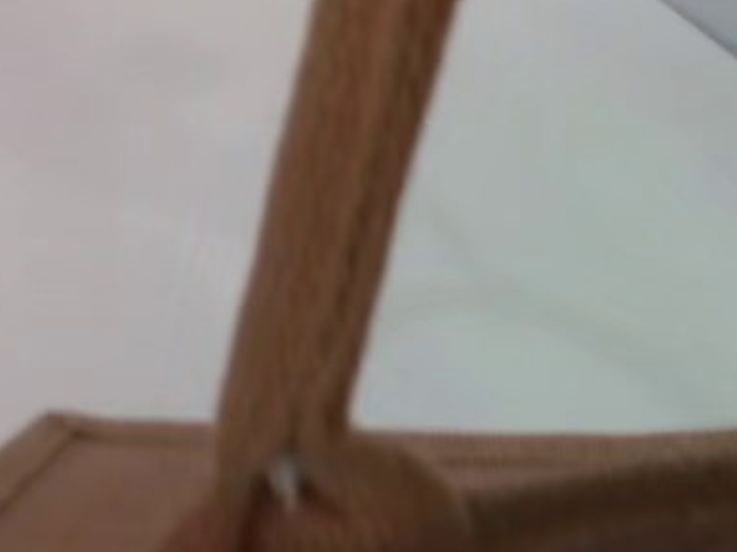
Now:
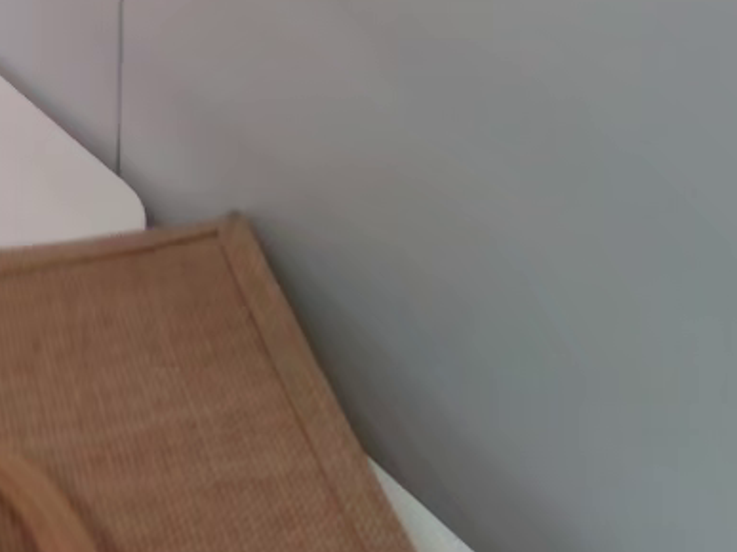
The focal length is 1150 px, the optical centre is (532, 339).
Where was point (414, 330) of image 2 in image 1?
out of view
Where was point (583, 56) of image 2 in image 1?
out of view
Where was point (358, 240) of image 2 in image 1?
out of view
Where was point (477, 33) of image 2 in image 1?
out of view
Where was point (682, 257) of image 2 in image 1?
out of view
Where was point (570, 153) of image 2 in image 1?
out of view
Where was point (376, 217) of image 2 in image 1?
out of view
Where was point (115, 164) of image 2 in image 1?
out of view
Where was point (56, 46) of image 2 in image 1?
out of view
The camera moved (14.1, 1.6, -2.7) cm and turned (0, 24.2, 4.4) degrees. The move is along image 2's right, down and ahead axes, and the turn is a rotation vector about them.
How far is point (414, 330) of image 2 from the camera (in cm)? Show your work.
Match in image 1: out of view, so can't triangulate
Estimated depth ~ 44.2 cm
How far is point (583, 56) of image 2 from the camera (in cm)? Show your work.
Match in image 1: out of view, so can't triangulate
Estimated depth ~ 34.2 cm
